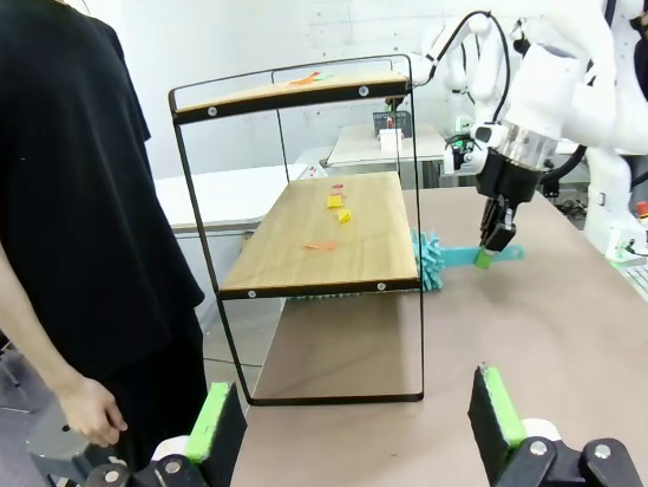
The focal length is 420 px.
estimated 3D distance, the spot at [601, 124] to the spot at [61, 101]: 0.751 m
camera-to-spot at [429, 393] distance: 0.459 m
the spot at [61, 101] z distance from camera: 0.468 m
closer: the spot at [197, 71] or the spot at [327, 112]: The spot at [197, 71]
